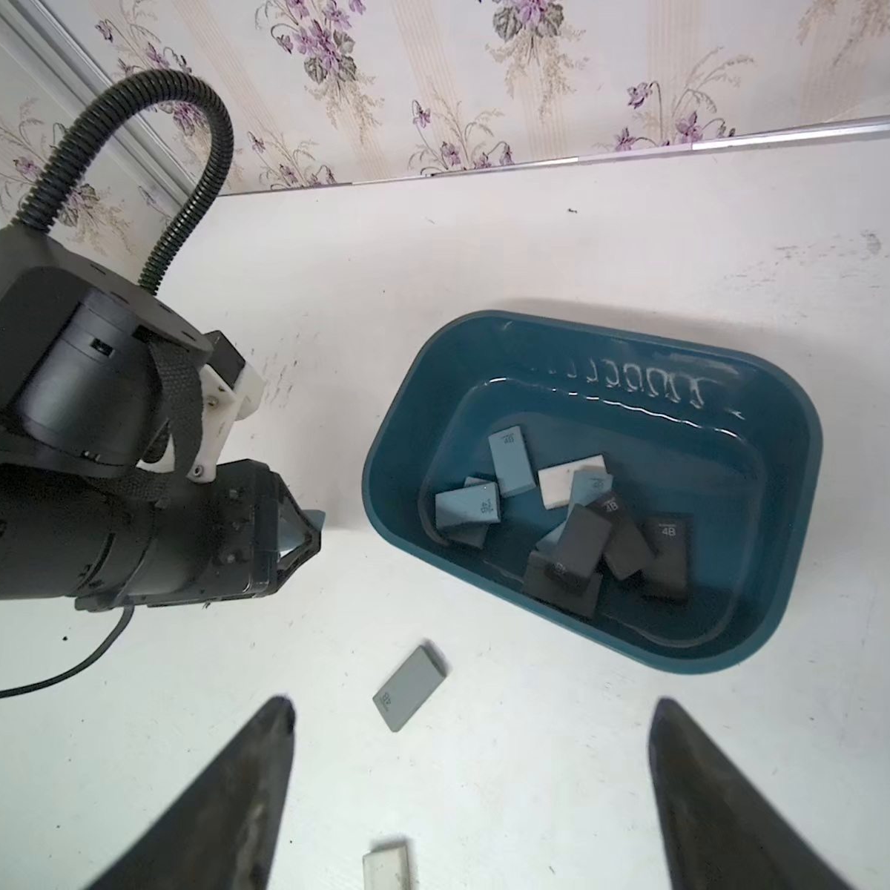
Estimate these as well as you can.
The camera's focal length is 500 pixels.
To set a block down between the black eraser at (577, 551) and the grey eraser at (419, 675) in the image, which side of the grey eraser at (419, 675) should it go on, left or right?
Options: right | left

right

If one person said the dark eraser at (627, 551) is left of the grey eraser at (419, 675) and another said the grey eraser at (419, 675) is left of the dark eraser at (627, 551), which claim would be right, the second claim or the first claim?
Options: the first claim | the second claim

the second claim

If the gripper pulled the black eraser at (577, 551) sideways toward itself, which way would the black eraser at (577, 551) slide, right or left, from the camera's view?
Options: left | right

left

